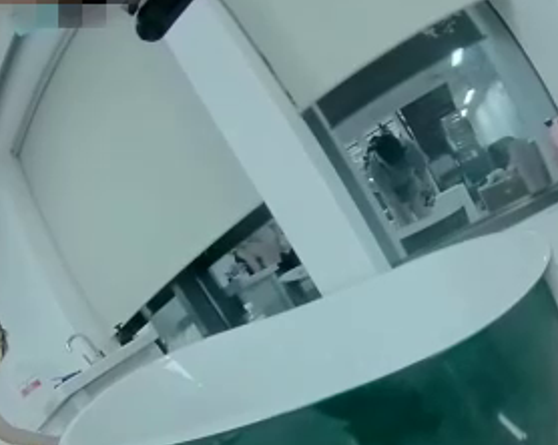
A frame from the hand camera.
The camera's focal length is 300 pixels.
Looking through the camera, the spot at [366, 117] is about 119 centimeters away.
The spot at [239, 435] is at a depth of 33 centimeters.
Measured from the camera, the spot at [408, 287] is 74 centimeters away.
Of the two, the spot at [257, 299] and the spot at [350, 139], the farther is the spot at [257, 299].
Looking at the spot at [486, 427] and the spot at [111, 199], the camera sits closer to the spot at [486, 427].
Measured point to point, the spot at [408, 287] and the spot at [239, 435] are 59 centimeters apart.
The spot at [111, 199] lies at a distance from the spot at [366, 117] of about 126 centimeters.
